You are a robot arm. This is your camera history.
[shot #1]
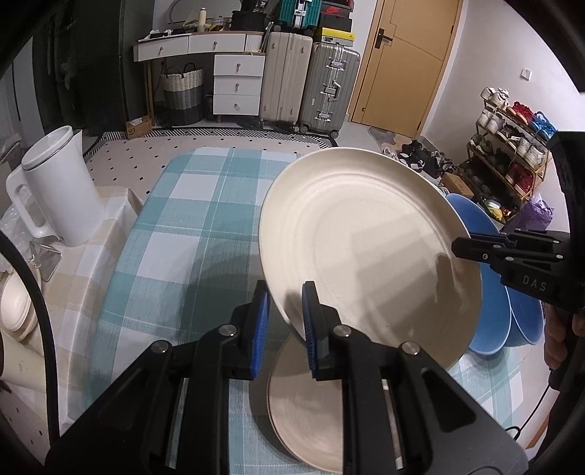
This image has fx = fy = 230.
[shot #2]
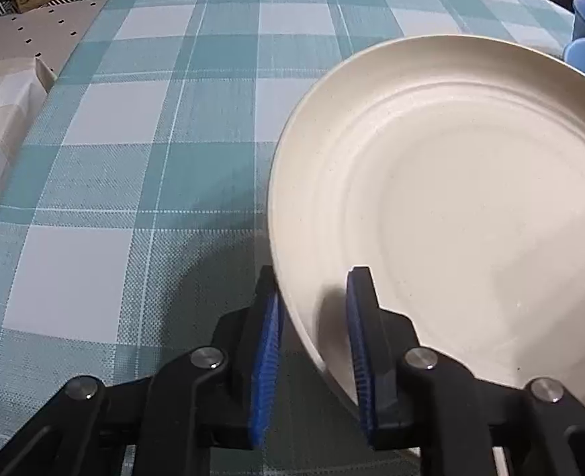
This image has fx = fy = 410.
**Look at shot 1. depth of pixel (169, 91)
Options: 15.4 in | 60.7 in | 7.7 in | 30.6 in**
60.7 in

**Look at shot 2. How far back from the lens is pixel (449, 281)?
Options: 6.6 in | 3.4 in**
6.6 in

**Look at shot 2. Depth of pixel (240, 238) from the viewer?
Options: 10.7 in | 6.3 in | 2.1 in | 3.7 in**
10.7 in

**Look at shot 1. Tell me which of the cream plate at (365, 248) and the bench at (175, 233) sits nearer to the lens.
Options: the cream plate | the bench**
the cream plate

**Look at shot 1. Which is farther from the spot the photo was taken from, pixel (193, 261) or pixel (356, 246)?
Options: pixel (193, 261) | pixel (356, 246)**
pixel (193, 261)

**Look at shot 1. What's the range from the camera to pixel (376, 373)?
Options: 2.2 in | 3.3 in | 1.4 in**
2.2 in

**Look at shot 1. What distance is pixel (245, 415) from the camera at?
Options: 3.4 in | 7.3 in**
7.3 in

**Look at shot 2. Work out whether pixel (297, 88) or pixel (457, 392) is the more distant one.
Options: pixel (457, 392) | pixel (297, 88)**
pixel (297, 88)

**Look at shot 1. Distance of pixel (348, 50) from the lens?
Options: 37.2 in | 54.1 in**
54.1 in

